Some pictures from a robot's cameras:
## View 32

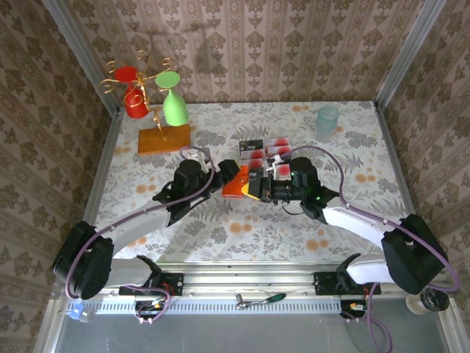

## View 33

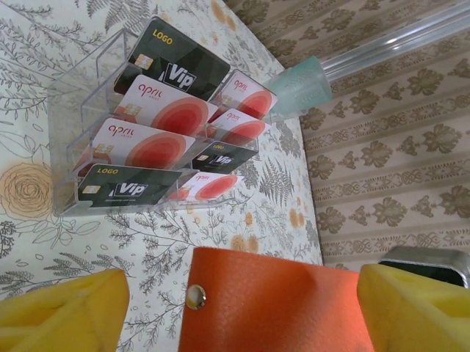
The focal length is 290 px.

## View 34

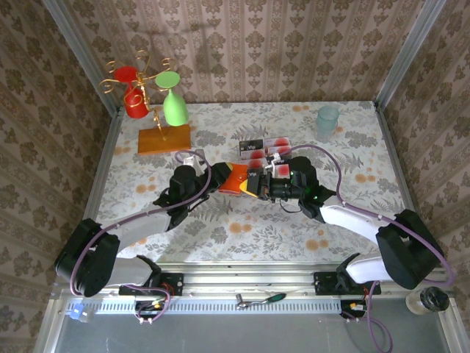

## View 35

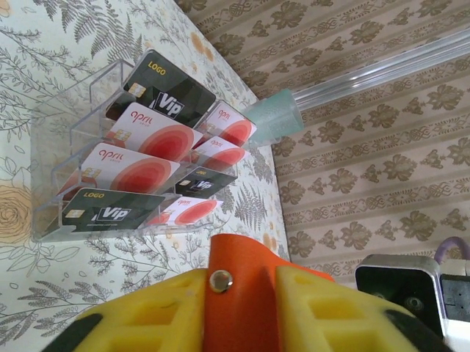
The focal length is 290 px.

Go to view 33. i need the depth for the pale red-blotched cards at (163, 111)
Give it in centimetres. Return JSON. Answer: {"result_cm": 21.8}
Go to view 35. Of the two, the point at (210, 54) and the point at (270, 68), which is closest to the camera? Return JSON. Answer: {"result": "point at (210, 54)"}
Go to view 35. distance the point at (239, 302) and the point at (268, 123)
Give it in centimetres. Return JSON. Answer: {"result_cm": 42.6}
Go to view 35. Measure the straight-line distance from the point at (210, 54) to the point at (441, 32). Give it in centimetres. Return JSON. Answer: {"result_cm": 54.1}
